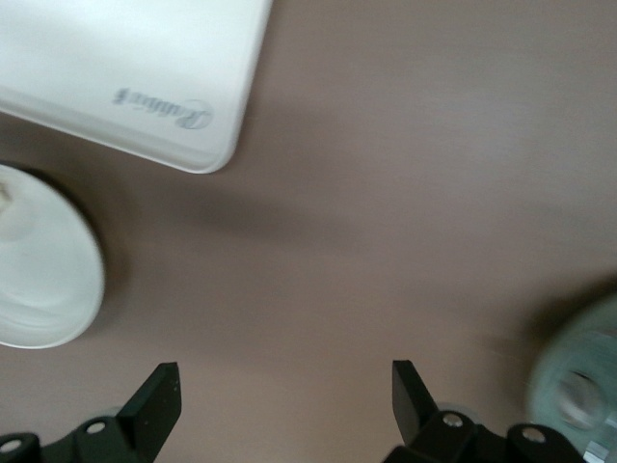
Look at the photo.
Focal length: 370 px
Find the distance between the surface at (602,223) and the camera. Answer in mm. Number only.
331
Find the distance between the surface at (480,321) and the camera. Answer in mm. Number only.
370
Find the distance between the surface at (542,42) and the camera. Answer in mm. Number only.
294
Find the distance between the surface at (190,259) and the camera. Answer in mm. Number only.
379
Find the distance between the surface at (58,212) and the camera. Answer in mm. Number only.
365
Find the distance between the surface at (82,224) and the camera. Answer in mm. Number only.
363
